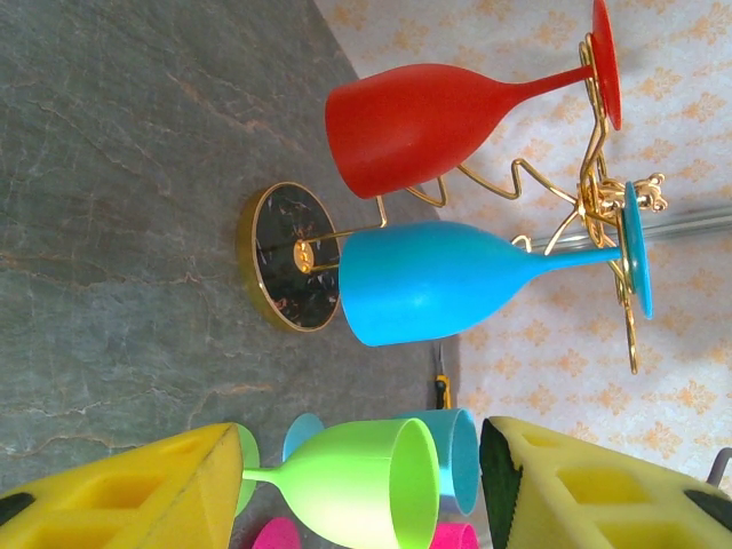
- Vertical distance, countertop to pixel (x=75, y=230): 0.0 inches
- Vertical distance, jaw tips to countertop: 9.4 inches
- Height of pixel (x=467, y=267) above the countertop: 8.6 inches
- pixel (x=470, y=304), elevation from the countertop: 8.5 inches
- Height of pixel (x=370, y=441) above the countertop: 5.8 inches
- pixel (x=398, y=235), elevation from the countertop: 7.0 inches
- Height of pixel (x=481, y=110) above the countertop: 9.3 inches
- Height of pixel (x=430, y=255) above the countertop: 7.9 inches
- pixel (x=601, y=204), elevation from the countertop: 11.6 inches
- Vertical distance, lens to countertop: 11.2 inches
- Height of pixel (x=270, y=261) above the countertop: 0.8 inches
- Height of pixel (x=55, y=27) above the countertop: 0.0 inches
